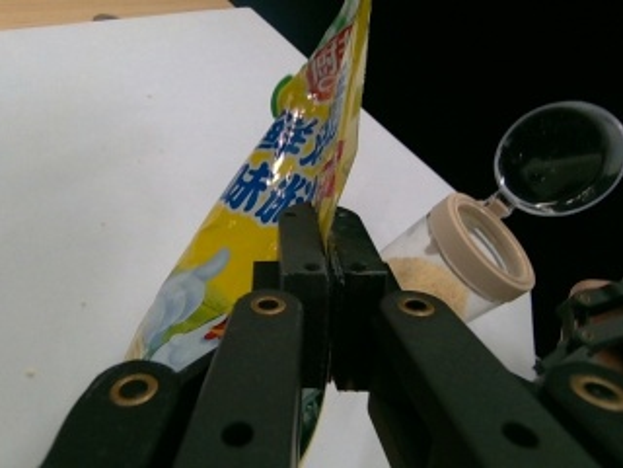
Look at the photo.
As the crow flies, the surface at x=402, y=365 to the jar near x=464, y=258 is 220 millimeters.
When the jar near x=464, y=258 and the surface at x=503, y=213 are compared by camera distance, the farther is the surface at x=503, y=213.
In this image, the depth of the surface at x=148, y=190 is roughly 263 millimeters.
A string stretched from the surface at x=125, y=197 to the surface at x=148, y=190 would measure 19 millimeters.
Straight-line distance, the surface at x=248, y=82 to the surface at x=0, y=283: 317 millimeters.
Looking through the camera, the surface at x=248, y=82 is about 429 millimeters away.
